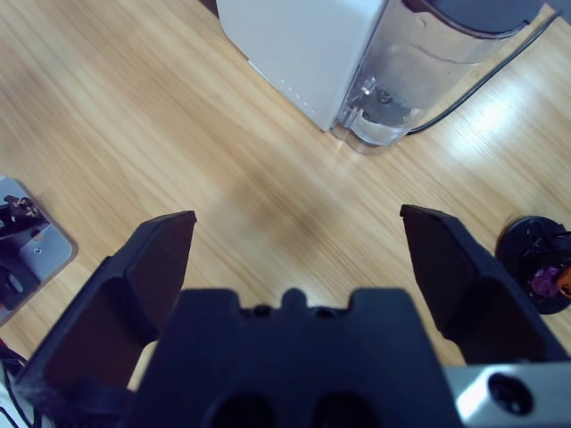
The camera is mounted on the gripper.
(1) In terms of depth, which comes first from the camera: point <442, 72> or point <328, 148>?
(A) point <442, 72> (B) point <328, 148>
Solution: A
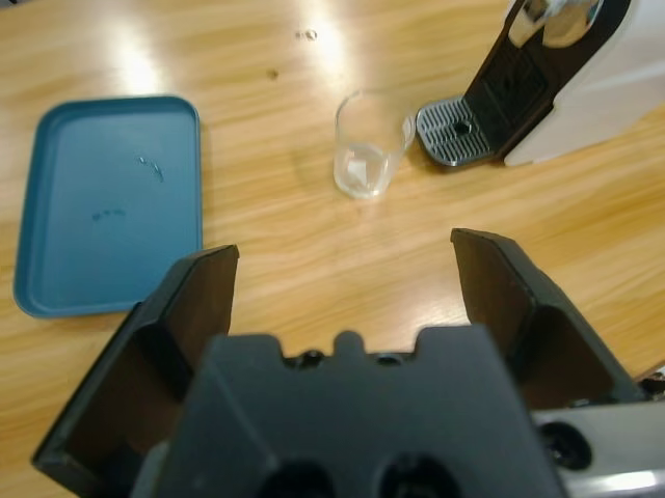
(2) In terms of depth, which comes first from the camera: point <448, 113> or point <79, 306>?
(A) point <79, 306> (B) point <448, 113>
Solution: A
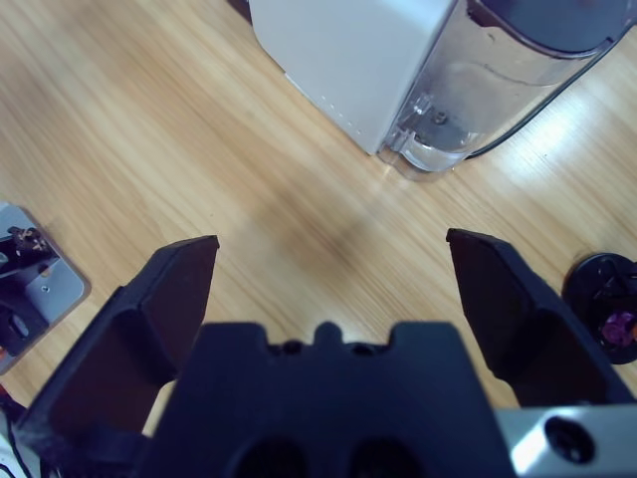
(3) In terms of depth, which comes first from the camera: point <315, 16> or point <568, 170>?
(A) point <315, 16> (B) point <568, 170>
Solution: A
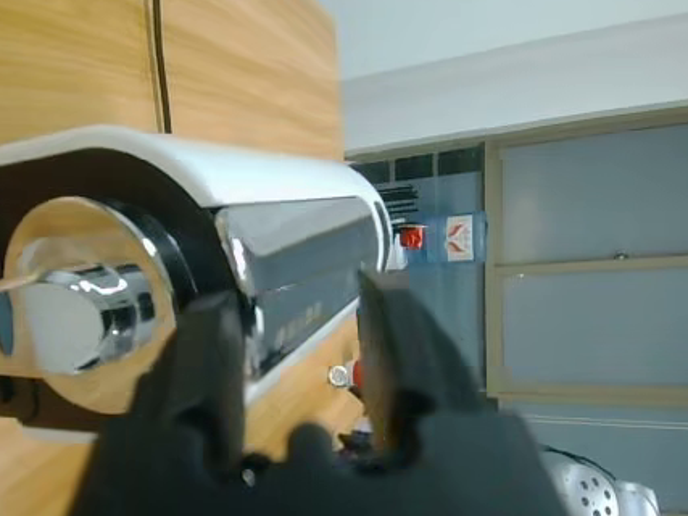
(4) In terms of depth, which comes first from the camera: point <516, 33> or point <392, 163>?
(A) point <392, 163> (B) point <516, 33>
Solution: B
